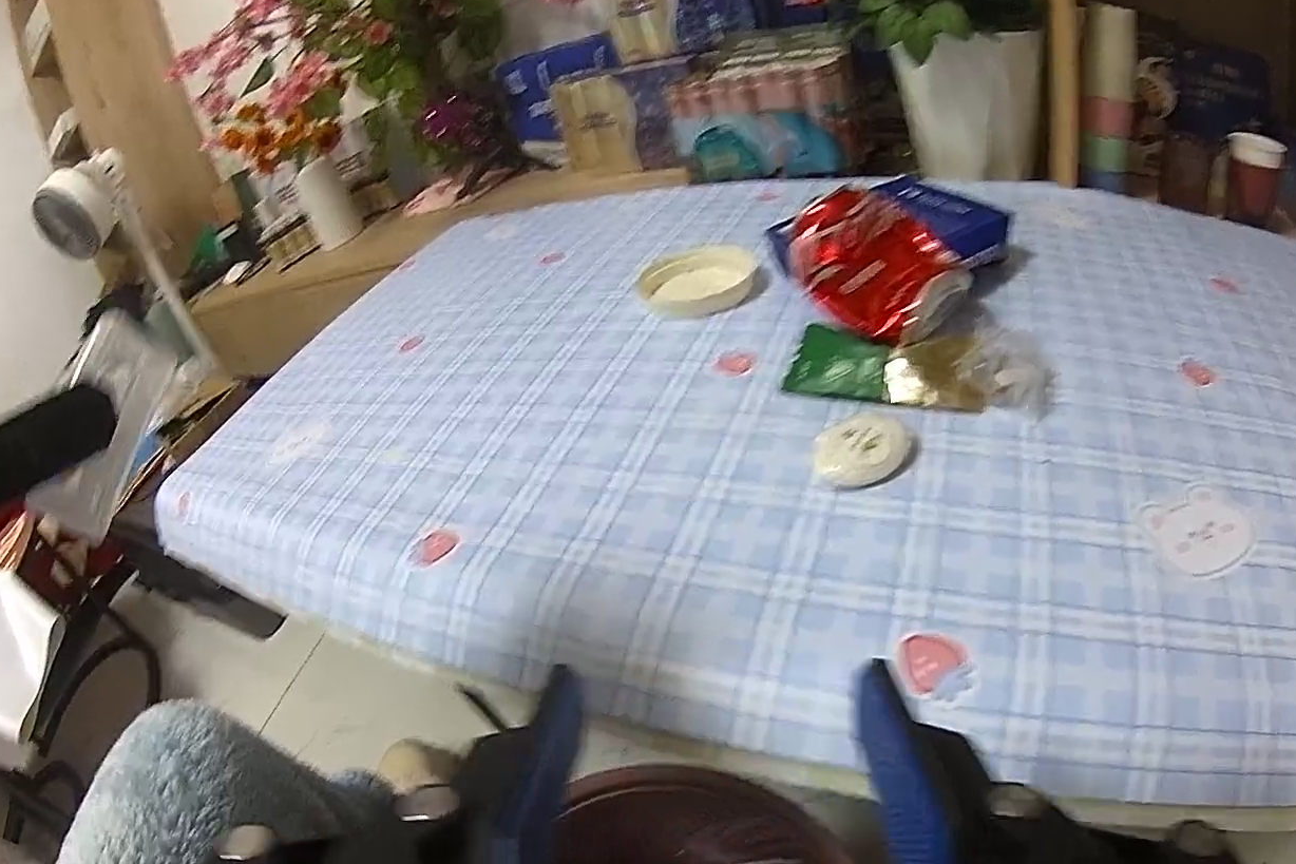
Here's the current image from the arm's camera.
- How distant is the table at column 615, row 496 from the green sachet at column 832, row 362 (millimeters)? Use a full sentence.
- A straight line from the green sachet at column 832, row 362 to the table at column 615, row 496 would be 139 mm long.
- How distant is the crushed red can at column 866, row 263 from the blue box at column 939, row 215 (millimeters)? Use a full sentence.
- A straight line from the blue box at column 939, row 215 to the crushed red can at column 866, row 263 would be 111 mm long.
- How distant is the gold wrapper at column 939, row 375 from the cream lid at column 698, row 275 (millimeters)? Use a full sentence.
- A straight line from the cream lid at column 698, row 275 to the gold wrapper at column 939, row 375 would be 243 mm long.
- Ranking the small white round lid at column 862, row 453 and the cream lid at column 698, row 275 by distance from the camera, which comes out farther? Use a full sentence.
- Between the cream lid at column 698, row 275 and the small white round lid at column 862, row 453, the one that lies farther from the camera is the cream lid.
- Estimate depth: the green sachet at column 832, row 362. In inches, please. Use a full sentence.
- The range from the camera to the green sachet at column 832, row 362 is 13.8 in.
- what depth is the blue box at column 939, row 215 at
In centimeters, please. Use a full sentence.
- The blue box at column 939, row 215 appears at a camera distance of 41.8 cm.
